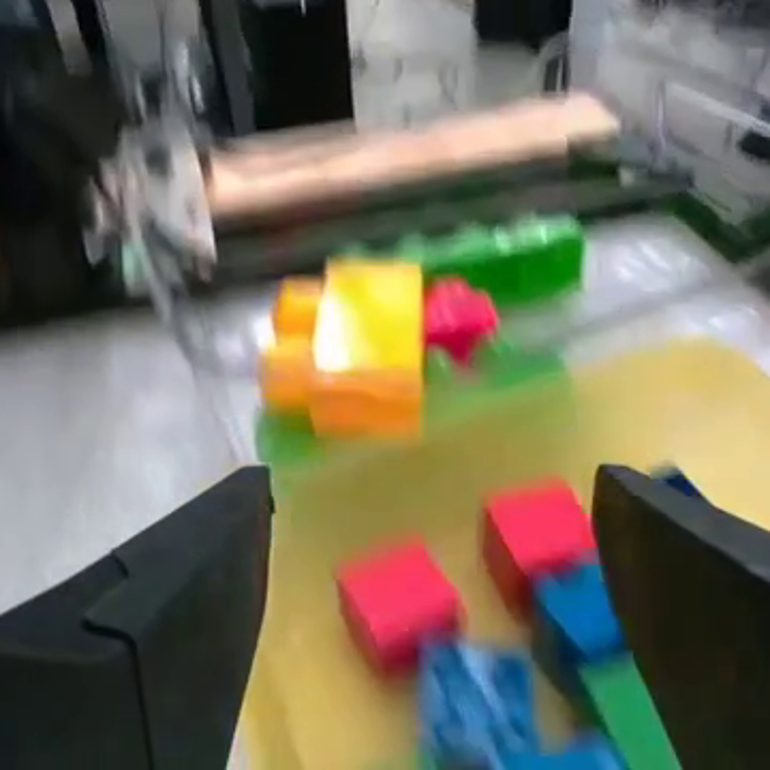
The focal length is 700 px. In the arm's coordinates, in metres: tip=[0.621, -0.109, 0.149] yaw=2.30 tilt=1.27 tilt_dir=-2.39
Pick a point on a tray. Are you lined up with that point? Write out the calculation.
Tray: pixel (743, 430)
Spot straight below the gripper: below the image
Offset right in the image ≈ 0.143 m
Offset up in the image ≈ 0.145 m
Image right, in the arm's axes = (cos(yaw), sin(yaw)) = (cos(2.30), sin(2.30)) = (-0.666, 0.746)
Image up, in the arm's axes = (-sin(yaw), cos(yaw)) = (-0.746, -0.666)
Move = offset right * image right + offset up * image up = 0.143 * (-0.666, 0.746) + 0.145 * (-0.746, -0.666) = (-0.203, 0.010) m
New position = tip + move = (0.621, -0.109) + (-0.203, 0.010) = (0.418, -0.099) m
Distance to move = sqrt((-0.203)^2 + 0.010^2) = 0.203 m
Lined up (within 0.02 m)? 0.203 >= 0.02, so no
